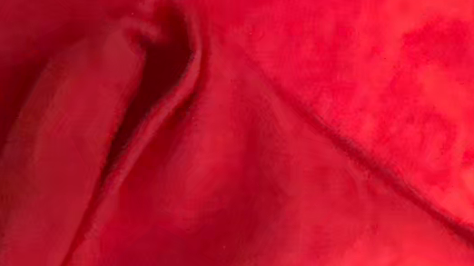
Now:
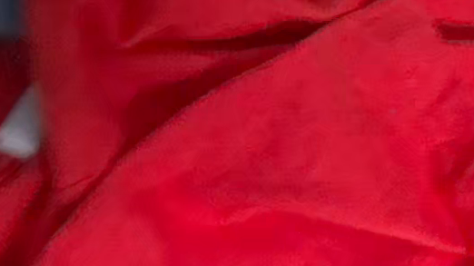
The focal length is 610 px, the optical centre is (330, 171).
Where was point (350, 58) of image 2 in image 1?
out of view
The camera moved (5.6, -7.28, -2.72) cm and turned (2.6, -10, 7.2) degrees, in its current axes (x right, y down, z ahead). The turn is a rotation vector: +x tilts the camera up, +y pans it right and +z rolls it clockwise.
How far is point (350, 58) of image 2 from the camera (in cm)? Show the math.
Match in image 1: out of view, so can't triangulate
Estimated depth ~ 22.8 cm
